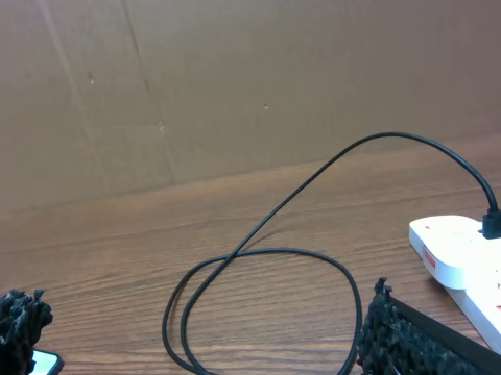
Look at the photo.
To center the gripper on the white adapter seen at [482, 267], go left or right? right
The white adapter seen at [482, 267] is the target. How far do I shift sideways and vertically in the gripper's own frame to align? 21.0 cm right, then 9.1 cm down
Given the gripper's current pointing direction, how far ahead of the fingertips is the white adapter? 13.6 cm
